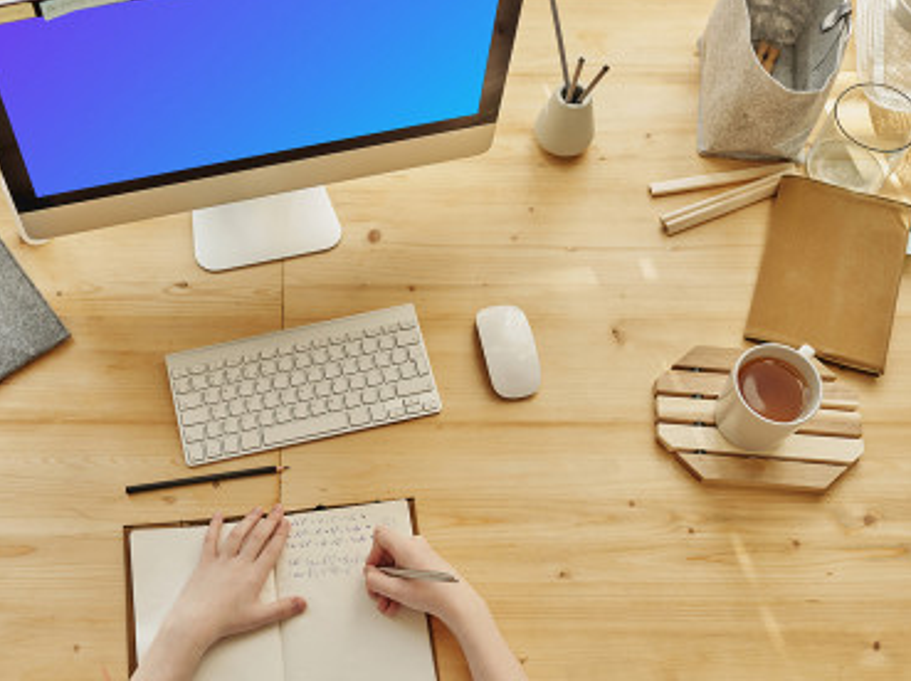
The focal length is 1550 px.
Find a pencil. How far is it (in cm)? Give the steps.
Location: (208, 479)
Endpoints: (127, 489), (285, 467)
Apparent span = sqrt((285 - 127)^2 + (489 - 467)^2) = 160 px
Actual span ≈ 16.5 cm
Distance from the camera = focal length * actual span / apparent span = 1550 * 16.5 / 160 = 159.8 cm
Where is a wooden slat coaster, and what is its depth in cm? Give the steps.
Location: (741, 465)
Endpoints: (655, 403), (860, 455)
Apparent span = sqrt((860 - 655)^2 + (455 - 403)^2) = 211 px
Actual span ≈ 21.9 cm
Distance from the camera = focal length * actual span / apparent span = 1550 * 21.9 / 211 = 160.9 cm
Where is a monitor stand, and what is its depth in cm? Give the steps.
Location: (265, 230)
Endpoints: (193, 243), (336, 218)
Apparent span = sqrt((336 - 193)^2 + (243 - 218)^2) = 145 px
Actual span ≈ 16.3 cm
Distance from the camera = focal length * actual span / apparent span = 1550 * 16.3 / 145 = 174.2 cm
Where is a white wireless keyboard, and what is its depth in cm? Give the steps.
Location: (302, 383)
Endpoints: (176, 410), (428, 359)
Apparent span = sqrt((428 - 176)^2 + (410 - 359)^2) = 257 px
Actual span ≈ 27.2 cm
Distance from the camera = focal length * actual span / apparent span = 1550 * 27.2 / 257 = 164.0 cm
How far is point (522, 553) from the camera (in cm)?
156.7
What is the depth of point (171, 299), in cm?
171.5
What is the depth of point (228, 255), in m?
1.730
